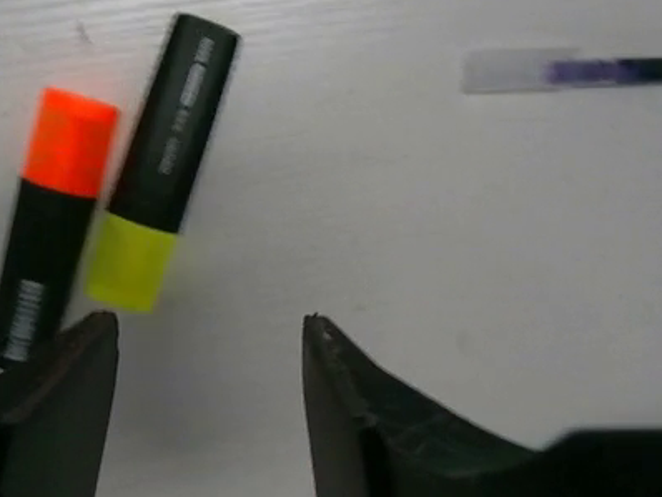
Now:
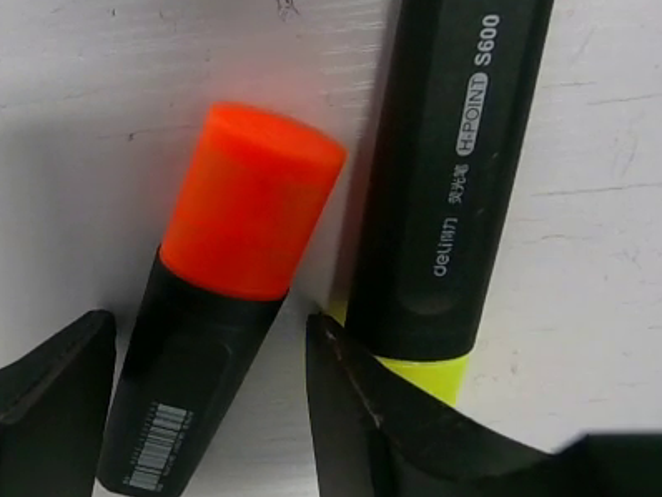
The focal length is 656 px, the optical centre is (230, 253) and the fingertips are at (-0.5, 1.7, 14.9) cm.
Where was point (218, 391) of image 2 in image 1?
[60, 266]
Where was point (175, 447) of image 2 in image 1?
[36, 318]
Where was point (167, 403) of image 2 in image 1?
[28, 278]
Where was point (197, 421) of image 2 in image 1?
[48, 293]
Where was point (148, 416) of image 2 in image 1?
[17, 291]
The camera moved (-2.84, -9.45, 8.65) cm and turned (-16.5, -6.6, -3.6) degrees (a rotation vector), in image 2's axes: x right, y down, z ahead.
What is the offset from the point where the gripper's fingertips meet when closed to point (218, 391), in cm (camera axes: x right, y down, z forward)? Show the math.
Match in image 1: (60, 266)
Lens distortion: small
Corrected for the turn = (60, 266) rotated by (16.5, 6.6, 3.6) degrees = (140, 66)
Disparity in y = 66 - 391 = -325 px
Pixels from centre = 66 - 253 = -187 px
Depth = (focal length * move down - pixels from centre * move ahead) / disparity = (656 * (-9.45) - (-187) * 8.65) / (-325) = (-6199.2 - (-1617.55)) / (-325) = -4581.65 / (-325) = 14.1 cm
Right of the camera = (x - centre x) * depth / focal length = (218 - 230) * 14.1 / 656 = -0.3 cm
Down from the camera = (y - centre y) * depth / focal length = (391 - 253) * 14.1 / 656 = 3.0 cm
Offset = (right, down, depth) - fingertips = (-0.3, 3.0, 14.1) - (-0.5, 1.7, 14.9) = (0.2, 1.3, -0.8) cm
Between the fingers? yes
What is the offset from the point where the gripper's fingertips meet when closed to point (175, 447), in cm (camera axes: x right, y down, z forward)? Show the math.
Match in image 1: (36, 318)
Lens distortion: small
Corrected for the turn = (36, 318) rotated by (16.5, 6.6, 3.6) degrees = (116, 118)
Disparity in y = 118 - 447 = -329 px
Pixels from centre = 118 - 253 = -135 px
Depth = (focal length * move down - pixels from centre * move ahead) / disparity = (656 * (-9.45) - (-135) * 8.65) / (-329) = (-6199.2 - (-1167.75)) / (-329) = -5031.45 / (-329) = 15.3 cm
Right of the camera = (x - centre x) * depth / focal length = (175 - 230) * 15.3 / 656 = -1.3 cm
Down from the camera = (y - centre y) * depth / focal length = (447 - 253) * 15.3 / 656 = 4.5 cm
Offset = (right, down, depth) - fingertips = (-1.3, 4.5, 15.3) - (-0.5, 1.7, 14.9) = (-0.8, 2.8, 0.4) cm
Between the fingers? no
